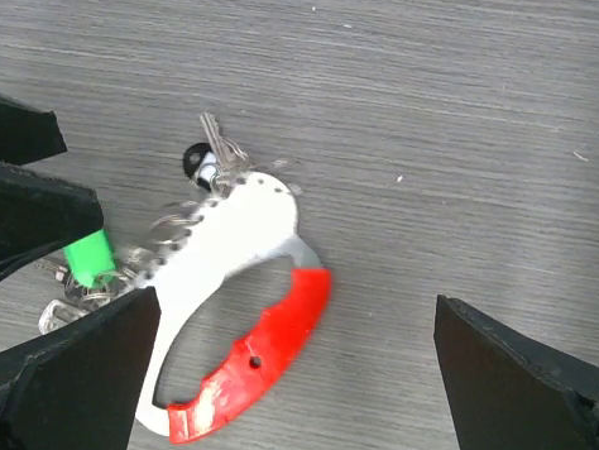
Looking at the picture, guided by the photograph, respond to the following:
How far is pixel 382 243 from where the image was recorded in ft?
0.851

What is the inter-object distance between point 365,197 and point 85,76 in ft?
0.566

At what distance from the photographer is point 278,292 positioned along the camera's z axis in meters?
0.258

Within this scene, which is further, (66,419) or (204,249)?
(204,249)

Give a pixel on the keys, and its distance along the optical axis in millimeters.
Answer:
(212,154), 271 millimeters

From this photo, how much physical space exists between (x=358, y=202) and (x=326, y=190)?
0.018 metres

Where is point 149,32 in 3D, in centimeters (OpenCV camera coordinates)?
(-8.5, -10.9, 28.5)

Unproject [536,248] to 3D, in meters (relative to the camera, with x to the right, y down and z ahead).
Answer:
(0.123, 0.012, 0.255)

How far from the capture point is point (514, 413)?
0.306 ft

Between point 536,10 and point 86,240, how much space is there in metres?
0.273

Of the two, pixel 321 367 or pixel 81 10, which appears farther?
pixel 81 10

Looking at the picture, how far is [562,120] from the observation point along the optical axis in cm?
26.4

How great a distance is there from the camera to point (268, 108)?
0.900ft

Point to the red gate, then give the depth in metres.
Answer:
(269, 344), 0.241 metres

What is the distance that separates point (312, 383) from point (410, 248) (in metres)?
0.086

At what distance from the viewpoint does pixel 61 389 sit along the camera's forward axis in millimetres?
91

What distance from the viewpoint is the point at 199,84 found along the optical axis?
10.97 inches

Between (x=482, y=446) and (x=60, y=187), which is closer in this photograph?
(x=482, y=446)

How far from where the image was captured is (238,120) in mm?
274
